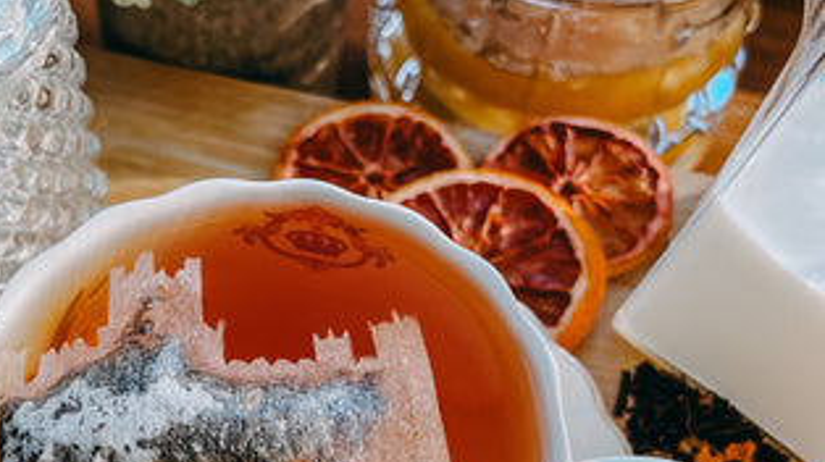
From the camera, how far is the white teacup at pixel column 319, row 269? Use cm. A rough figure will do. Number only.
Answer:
36
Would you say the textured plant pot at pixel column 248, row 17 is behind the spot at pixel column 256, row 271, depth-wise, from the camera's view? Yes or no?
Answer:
yes
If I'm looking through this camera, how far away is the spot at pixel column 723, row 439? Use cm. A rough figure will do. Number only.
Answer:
42
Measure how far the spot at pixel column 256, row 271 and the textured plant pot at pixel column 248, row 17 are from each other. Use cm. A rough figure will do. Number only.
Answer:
14
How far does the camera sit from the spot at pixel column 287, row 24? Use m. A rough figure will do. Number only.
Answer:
0.49
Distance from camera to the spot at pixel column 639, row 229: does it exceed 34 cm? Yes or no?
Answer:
yes
